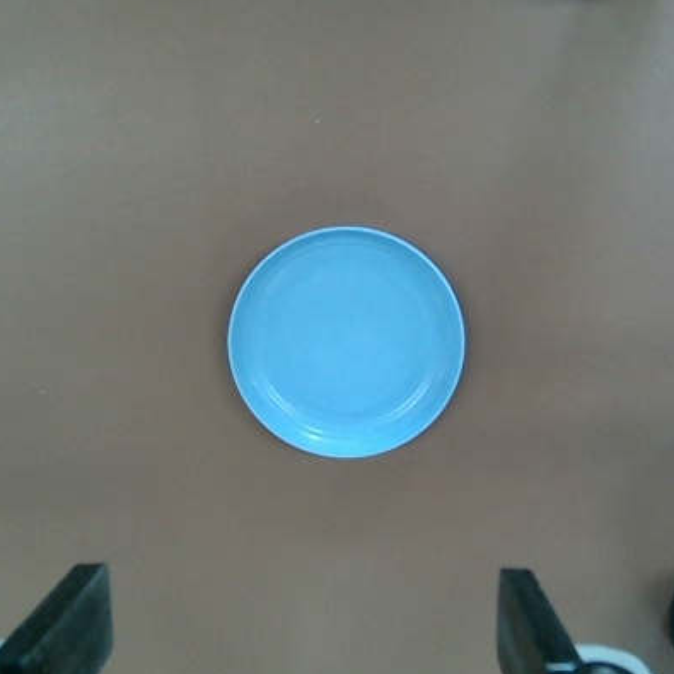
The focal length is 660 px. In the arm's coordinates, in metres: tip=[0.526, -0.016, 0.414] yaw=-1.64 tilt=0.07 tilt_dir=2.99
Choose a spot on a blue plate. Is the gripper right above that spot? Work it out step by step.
Blue plate: at (347, 323)
Going straight down, the gripper lands at: (339, 324)
Gap right in the image ≈ 0.007 m
Gap up in the image ≈ 0.000 m
Image right, in the arm's axes = (cos(yaw), sin(yaw)) = (cos(-1.64), sin(-1.64)) = (-0.069, -0.998)
Image up, in the arm's axes = (-sin(yaw), cos(yaw)) = (0.998, -0.069)
Move = gap right × image right + gap up × image up = 0.007 × (-0.069, -0.998) + 0.000 × (0.998, -0.069) = (0.000, -0.007) m
Target = tip + move = (0.526, -0.016) + (0.000, -0.007) = (0.526, -0.023) m
Length of the move = √(0.000² + (-0.007)²) = 0.007 m
Lined up (within 0.02 m)? 0.007 < 0.02, so yes
